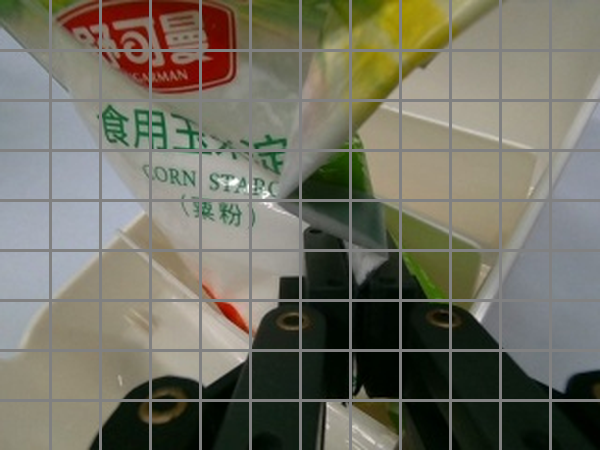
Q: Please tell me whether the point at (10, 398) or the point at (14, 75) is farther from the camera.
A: That's the point at (14, 75).
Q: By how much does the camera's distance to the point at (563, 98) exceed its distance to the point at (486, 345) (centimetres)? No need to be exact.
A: The point at (563, 98) is 11 cm farther back.
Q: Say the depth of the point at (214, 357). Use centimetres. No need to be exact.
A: I'd estimate 19 cm.
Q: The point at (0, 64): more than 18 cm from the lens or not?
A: yep
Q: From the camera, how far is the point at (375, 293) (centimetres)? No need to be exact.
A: Close to 7 cm.
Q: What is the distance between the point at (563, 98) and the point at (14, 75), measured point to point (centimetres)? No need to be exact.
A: 47 cm or so.
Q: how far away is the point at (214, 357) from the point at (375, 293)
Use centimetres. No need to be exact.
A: Approximately 14 cm.
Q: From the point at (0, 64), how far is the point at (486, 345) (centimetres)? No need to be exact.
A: 53 cm or so.
